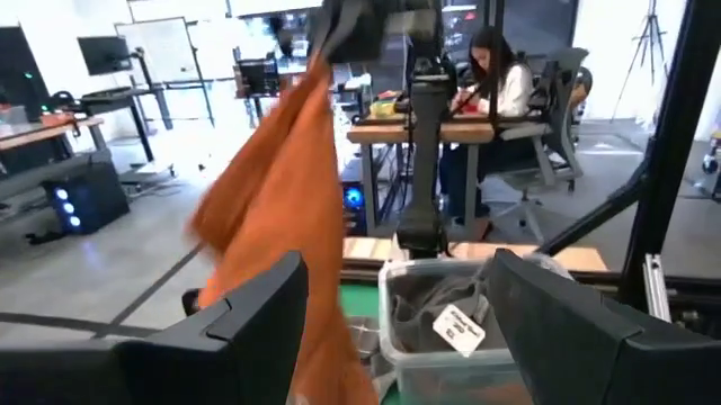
The point at (423,273) sits 21.7 inches from the camera.
The point at (101,60) sits 121.8 inches from the camera.
The point at (229,332) sits 2.4 inches from the camera.
